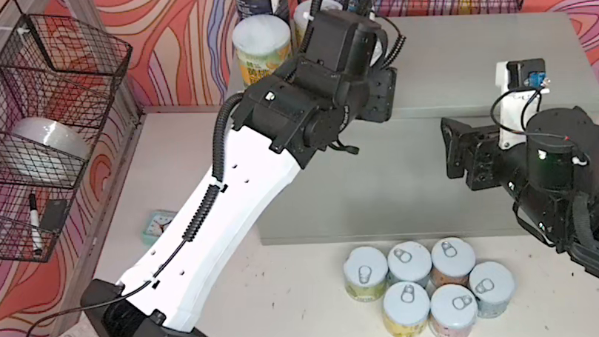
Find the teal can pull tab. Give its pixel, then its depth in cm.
(409, 261), 92.5 cm
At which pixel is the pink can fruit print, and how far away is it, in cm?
(454, 309), 87.1 cm
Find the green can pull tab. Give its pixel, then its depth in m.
(365, 268), 0.911 m
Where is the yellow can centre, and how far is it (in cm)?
(406, 306), 87.8 cm
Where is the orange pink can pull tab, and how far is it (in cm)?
(453, 256), 92.8 cm
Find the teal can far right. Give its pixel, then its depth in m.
(493, 284), 0.899 m
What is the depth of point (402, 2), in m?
1.089
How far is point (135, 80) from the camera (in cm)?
120.4
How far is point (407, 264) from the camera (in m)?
0.923
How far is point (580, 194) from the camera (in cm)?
47.5
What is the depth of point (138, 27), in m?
1.109
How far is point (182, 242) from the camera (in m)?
0.457
